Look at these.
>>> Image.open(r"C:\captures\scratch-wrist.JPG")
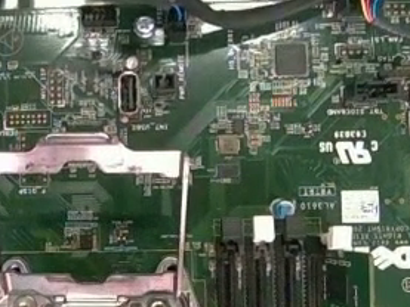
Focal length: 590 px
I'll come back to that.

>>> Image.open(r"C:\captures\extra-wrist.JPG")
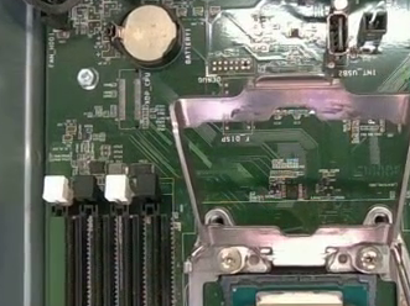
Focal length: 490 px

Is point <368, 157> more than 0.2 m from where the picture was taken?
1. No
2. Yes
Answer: 1. No
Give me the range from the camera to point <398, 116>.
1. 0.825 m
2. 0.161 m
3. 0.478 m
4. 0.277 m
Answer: 2. 0.161 m
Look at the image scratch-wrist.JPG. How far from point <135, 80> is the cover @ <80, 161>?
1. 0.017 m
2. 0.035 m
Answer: 2. 0.035 m
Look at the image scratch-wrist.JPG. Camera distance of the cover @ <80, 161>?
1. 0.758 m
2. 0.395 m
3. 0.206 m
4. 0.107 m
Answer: 3. 0.206 m
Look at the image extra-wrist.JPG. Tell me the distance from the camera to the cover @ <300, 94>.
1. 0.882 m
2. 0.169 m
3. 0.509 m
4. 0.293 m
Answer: 2. 0.169 m
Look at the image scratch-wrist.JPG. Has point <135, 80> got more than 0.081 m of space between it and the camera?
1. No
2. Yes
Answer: 2. Yes
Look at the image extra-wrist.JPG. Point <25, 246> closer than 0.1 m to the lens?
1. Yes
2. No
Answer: 2. No
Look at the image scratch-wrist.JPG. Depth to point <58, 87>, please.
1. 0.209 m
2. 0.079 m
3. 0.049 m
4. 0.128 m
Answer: 1. 0.209 m
